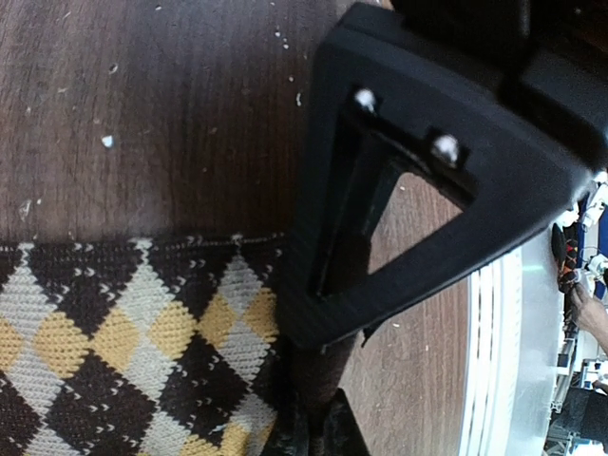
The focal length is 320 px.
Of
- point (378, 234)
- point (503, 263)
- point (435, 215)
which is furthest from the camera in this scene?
point (503, 263)

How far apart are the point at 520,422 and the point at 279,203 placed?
42.4 centimetres

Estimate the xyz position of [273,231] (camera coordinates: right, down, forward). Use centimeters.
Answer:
(-1.2, -0.2, 10.2)

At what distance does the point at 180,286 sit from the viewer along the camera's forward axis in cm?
7.6

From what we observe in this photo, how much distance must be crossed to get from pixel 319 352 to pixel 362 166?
0.165 feet

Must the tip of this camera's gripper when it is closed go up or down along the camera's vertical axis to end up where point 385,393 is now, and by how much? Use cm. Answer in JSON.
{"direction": "down", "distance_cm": 1.9}

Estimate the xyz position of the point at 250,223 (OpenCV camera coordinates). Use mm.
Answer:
(-19, -4, 96)

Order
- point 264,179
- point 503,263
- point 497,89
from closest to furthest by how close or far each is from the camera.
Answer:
point 497,89
point 264,179
point 503,263

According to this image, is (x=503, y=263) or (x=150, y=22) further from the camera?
(x=503, y=263)

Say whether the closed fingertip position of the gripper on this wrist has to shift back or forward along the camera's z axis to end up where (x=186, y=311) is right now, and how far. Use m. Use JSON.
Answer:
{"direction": "back", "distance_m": 0.017}

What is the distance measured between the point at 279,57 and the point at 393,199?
8.0 centimetres

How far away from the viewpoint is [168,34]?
80mm

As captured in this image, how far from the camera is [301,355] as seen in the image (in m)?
0.086

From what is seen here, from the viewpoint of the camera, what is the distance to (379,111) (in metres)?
0.060

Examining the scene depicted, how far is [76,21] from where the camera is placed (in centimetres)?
6.1

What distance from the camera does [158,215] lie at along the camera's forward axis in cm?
7.8

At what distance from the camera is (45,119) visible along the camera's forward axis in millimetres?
58

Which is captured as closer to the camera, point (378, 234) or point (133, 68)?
point (133, 68)

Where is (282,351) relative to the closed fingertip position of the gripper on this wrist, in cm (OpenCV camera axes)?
(-1.0, -1.7, 0.2)

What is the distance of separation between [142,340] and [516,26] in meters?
0.098

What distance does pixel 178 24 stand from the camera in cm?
8.2

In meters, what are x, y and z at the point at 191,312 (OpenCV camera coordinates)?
(-0.031, 0.019, 0.077)

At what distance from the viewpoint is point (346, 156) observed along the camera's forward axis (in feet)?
0.237

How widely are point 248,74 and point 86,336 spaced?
92 mm

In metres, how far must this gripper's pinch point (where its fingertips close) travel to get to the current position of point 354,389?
0.034

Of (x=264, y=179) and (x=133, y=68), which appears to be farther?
(x=264, y=179)

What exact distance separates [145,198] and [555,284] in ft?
1.929
